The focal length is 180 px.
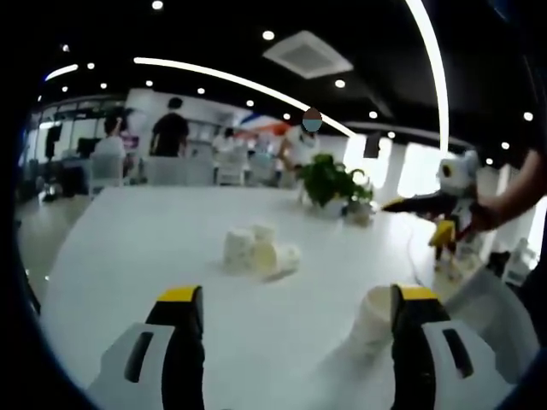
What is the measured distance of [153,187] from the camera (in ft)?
2.502

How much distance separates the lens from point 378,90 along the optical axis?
8.894ft

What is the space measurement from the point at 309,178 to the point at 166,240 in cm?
68.5

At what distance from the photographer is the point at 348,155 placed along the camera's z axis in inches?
216.68

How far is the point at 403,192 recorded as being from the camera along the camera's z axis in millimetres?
4345

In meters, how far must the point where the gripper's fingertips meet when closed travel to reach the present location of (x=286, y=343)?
0.147

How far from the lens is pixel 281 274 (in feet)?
1.181

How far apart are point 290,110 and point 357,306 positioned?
6226 millimetres

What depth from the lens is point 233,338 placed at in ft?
0.605

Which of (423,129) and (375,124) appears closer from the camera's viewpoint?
(423,129)

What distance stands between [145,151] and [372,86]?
4.289 metres

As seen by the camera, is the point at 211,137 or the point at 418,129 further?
the point at 211,137

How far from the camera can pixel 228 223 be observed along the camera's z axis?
1.848ft

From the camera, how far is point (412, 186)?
4.173 m

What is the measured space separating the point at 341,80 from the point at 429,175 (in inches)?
135.24

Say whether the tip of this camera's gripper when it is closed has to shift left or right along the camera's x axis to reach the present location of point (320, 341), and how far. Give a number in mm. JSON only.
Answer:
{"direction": "right", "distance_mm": 42}

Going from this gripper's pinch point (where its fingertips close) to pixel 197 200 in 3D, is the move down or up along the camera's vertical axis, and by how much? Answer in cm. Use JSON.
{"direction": "up", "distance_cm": 9.5}

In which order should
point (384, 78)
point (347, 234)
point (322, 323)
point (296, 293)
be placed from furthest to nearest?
point (384, 78), point (347, 234), point (296, 293), point (322, 323)

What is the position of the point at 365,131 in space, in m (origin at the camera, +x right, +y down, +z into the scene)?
(2.232, -2.421, 4.954)

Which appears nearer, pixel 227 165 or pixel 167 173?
pixel 167 173

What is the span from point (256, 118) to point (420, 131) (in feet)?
15.505

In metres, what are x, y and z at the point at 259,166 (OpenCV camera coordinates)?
(-0.569, -0.733, 2.989)

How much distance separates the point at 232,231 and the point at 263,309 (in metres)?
0.149

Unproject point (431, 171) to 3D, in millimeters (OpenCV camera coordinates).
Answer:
(3703, -1049, 3783)

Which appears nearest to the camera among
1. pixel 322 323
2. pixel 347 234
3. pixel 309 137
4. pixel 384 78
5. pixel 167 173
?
pixel 322 323

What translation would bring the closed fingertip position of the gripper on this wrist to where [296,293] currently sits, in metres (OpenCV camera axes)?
(0.008, 0.101, 0.185)

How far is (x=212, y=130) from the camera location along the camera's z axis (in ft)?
14.147
